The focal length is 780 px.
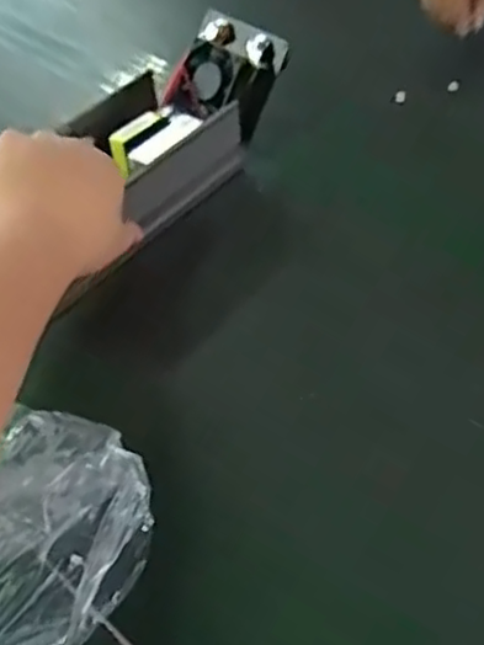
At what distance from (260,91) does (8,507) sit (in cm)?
42.5

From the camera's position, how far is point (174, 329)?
58.6 cm

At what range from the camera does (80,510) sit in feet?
1.394

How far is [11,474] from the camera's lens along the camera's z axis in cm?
42.7

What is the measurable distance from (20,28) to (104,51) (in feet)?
0.320

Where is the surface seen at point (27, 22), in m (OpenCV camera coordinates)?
(-0.247, -0.340, 0.954)

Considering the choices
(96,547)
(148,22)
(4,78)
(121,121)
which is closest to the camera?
(96,547)

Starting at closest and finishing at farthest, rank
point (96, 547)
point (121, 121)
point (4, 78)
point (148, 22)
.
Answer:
point (96, 547)
point (121, 121)
point (4, 78)
point (148, 22)

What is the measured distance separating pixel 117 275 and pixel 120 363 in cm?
7.7

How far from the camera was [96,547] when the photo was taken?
1.404ft

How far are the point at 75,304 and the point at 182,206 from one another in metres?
0.130

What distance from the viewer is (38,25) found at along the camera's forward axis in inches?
37.58

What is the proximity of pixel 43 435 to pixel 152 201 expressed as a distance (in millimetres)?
248

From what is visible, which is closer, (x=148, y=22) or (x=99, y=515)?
(x=99, y=515)

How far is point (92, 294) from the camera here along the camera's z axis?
598mm

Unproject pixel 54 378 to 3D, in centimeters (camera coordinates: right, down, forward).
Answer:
(-13.4, 4.1, 56.1)

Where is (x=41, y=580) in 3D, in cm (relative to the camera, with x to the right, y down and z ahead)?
(-10.2, 13.0, 38.4)

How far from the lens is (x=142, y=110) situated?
0.690 m

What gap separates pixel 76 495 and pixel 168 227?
0.283 meters

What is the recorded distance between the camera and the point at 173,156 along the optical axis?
0.627 meters

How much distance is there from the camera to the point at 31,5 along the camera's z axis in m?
0.982

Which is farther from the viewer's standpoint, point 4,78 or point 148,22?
point 148,22

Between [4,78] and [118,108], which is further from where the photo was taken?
[4,78]
